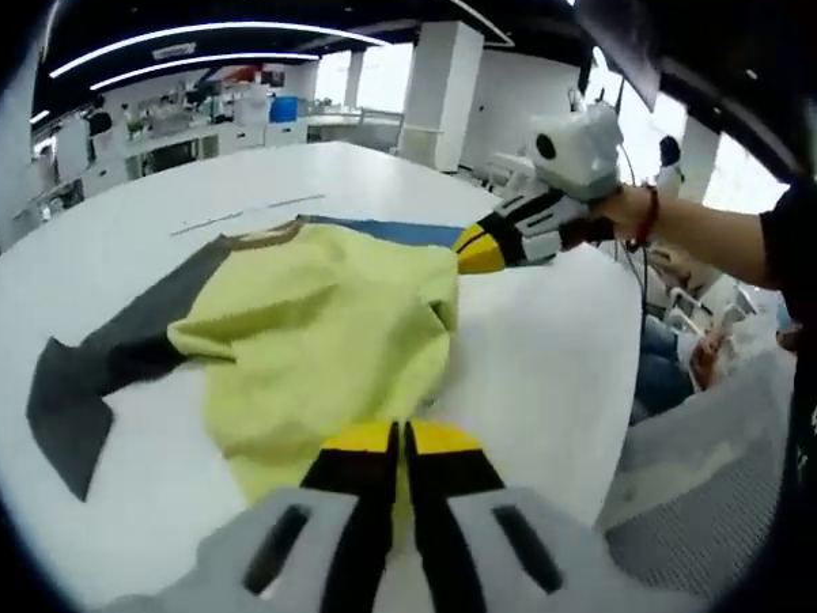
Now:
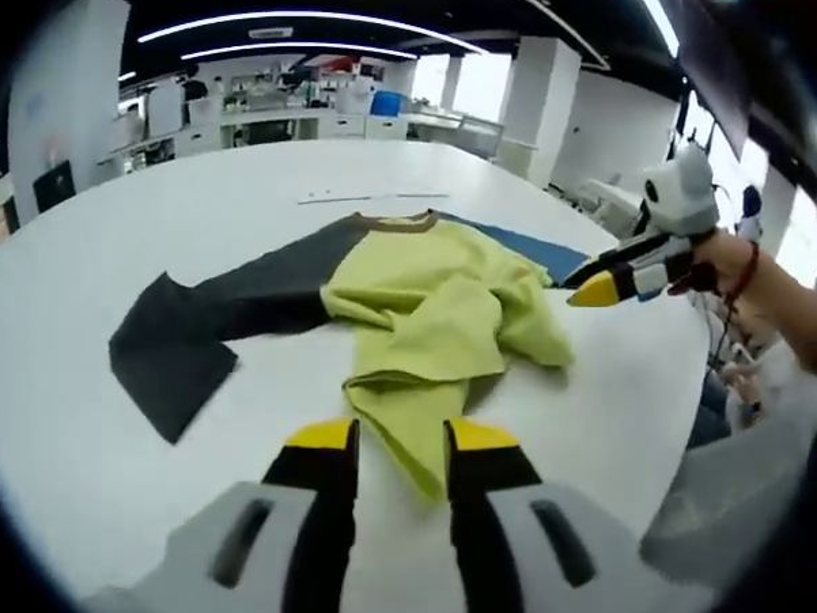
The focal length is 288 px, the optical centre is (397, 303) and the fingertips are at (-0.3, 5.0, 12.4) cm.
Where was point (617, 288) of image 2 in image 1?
[504, 255]
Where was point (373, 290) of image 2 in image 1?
[218, 319]
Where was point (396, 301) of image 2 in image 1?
[240, 327]
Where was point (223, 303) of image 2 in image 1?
[96, 358]
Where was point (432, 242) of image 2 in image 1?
[292, 252]
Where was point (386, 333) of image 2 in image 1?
[231, 365]
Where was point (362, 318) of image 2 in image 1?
[208, 353]
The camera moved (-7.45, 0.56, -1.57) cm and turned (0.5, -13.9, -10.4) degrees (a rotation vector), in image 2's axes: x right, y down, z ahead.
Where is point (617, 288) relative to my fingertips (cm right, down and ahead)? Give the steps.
Same point in image 1: (504, 255)
Lens distortion: too large to triangulate
Depth ≈ 19.5 cm
Right of the camera ≈ 19.1 cm
Down from the camera ≈ -1.3 cm
From the fingertips = (right, down, depth) - fingertips = (19.1, -1.3, 19.5) - (-0.3, 5.0, 12.4) = (19.4, -6.3, 7.1) cm
Is that point where the fingertips would close? no
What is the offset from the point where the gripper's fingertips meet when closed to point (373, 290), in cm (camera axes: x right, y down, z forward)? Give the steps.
Same point in image 1: (218, 319)
Lens distortion: too large to triangulate
Depth ≈ 24.4 cm
Right of the camera = (x - centre x) × depth / focal length = (373 - 397) × 24.4 / 288 = -2.0 cm
Down from the camera = (y - centre y) × depth / focal length = (290 - 303) × 24.4 / 288 = -1.1 cm
From the fingertips = (right, down, depth) - fingertips = (-2.0, -1.1, 24.4) - (-0.3, 5.0, 12.4) = (-1.7, -6.1, 12.0) cm
Is that point where the fingertips would close? no
